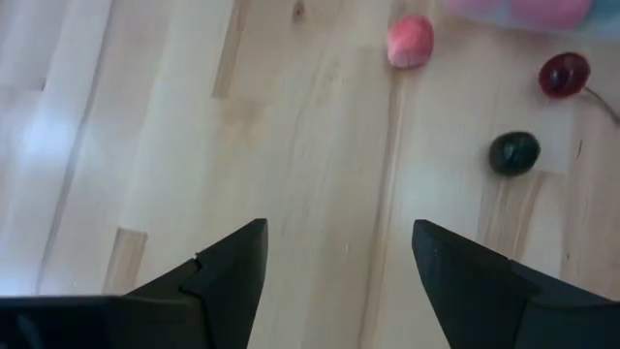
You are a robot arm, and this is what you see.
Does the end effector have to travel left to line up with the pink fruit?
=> nope
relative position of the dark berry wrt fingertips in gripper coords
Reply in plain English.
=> Roughly 95 millimeters right, 12 millimeters up and 62 millimeters forward.
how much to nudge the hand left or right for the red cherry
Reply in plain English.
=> 123 millimeters right to line up with the red cherry.
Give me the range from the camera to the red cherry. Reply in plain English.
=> Around 164 millimeters.
